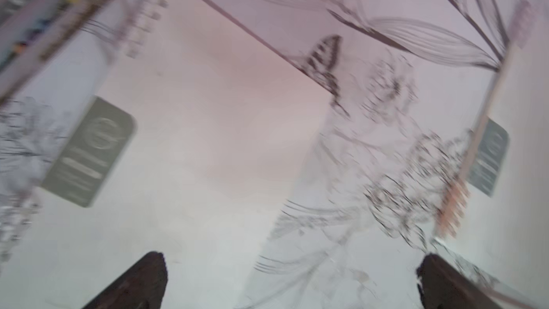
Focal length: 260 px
Question: The small cream notebook at (x=227, y=110): still ahead of the fingertips after they advance 0.08 meters in the direction they face? Answer yes or no.
Answer: Yes.

Question: Is the grey label at (x=82, y=167) rightward of where the gripper currently is? Answer yes or no.
Answer: No.

Question: Up or down, and how much, to bring the fingers in line with the leaf at (x=435, y=43) in the wrist camera picture in m?
Answer: 0.03 meters up.

Question: By how much, and which way, is the small cream notebook at (x=227, y=110) off to the side of the gripper in m?
Answer: 0.05 meters left.

Question: Estimate how much forward motion is left before the fingertips draw even with the grey label at (x=82, y=167). [m]
Answer: 0.07 meters.

Question: Which way should the end effector shift to line up with the leaf at (x=435, y=43), left or right?
Answer: Right.

Question: Distance the end effector must still advance to draw even with the leaf at (x=435, y=43) in m?
Answer: 0.20 meters.

